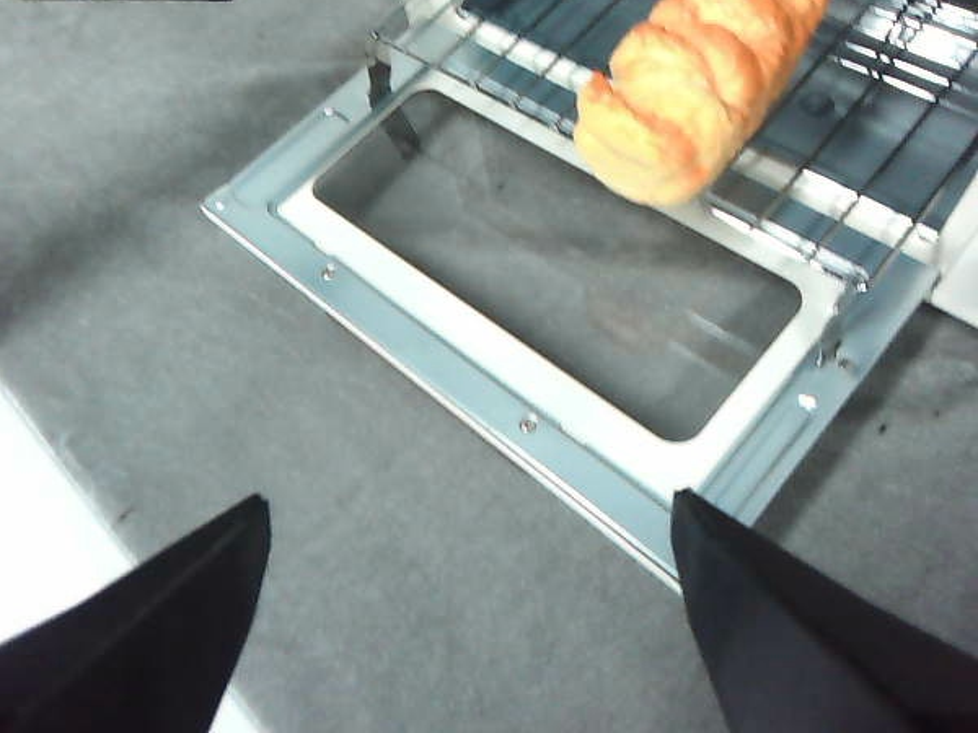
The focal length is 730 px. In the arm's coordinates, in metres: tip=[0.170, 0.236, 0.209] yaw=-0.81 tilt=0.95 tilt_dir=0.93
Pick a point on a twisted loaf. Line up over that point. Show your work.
Twisted loaf: pixel (701, 64)
Spot straight below the gripper: (579, 677)
Error right in the picture ≈ 0.065 m
Error up in the picture ≈ 0.174 m
Picture right, in the arm's axes = (cos(yaw), sin(yaw)) = (cos(-0.81), sin(-0.81)) = (0.689, -0.724)
Picture up, in the arm's axes = (-sin(yaw), cos(yaw)) = (0.724, 0.689)
Move = error right * picture right + error up * picture up = 0.065 * (0.689, -0.724) + 0.174 * (0.724, 0.689) = (0.171, 0.073) m
New position = tip + move = (0.170, 0.236) + (0.171, 0.073) = (0.341, 0.309) m
Distance to move = sqrt(0.171^2 + 0.073^2) = 0.186 m
Lined up before moving (within 0.02 m)? 0.186 >= 0.02, so no
